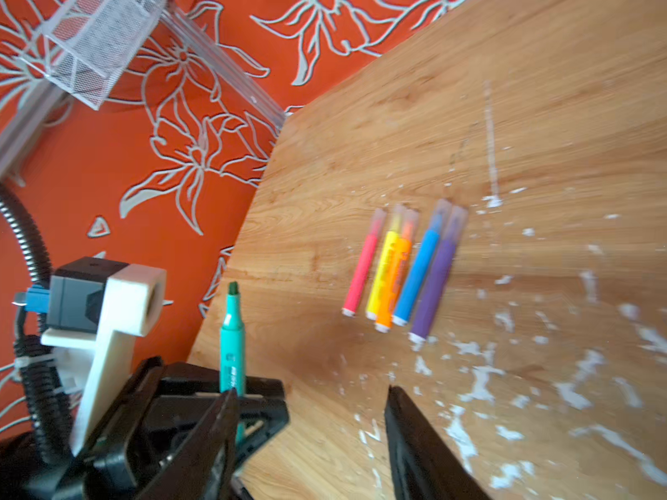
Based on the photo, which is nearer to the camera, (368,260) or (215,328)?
(368,260)

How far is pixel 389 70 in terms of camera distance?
51.5 cm

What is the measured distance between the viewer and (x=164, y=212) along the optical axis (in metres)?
0.61

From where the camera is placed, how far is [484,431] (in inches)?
8.60

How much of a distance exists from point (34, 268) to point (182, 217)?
533 mm

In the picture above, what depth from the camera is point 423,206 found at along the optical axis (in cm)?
33.9

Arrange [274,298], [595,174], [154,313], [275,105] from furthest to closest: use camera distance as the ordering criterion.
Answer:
[275,105], [274,298], [595,174], [154,313]

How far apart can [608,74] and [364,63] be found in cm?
46.5

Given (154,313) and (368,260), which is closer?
(154,313)

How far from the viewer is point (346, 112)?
0.56m

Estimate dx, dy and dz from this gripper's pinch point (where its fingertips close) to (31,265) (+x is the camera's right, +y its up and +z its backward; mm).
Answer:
(-159, 40, -48)

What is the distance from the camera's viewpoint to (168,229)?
613mm

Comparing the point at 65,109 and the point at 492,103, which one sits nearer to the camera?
the point at 492,103

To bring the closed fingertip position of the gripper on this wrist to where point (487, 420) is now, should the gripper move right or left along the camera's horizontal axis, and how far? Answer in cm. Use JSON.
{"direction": "right", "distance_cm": 12.1}

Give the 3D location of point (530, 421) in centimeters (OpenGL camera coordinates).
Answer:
(13.3, -10.9, -20.4)

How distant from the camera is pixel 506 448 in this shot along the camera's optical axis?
207mm

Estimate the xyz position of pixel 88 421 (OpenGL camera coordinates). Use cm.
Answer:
(-12.7, -8.3, -13.8)

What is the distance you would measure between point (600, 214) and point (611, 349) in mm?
93

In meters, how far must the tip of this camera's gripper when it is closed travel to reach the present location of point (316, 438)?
0.26

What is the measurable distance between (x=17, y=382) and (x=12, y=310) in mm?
116

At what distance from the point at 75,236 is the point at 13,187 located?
11.5cm

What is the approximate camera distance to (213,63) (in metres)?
0.69

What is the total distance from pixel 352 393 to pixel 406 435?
243 mm

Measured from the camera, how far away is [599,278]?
0.21 meters

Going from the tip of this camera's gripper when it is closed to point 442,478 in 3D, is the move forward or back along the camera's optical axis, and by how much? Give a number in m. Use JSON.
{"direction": "back", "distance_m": 0.033}

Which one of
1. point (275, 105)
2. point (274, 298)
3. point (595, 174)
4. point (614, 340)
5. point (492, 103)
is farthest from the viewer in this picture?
point (275, 105)

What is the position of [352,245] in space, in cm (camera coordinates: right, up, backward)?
(2.4, 0.7, -39.4)
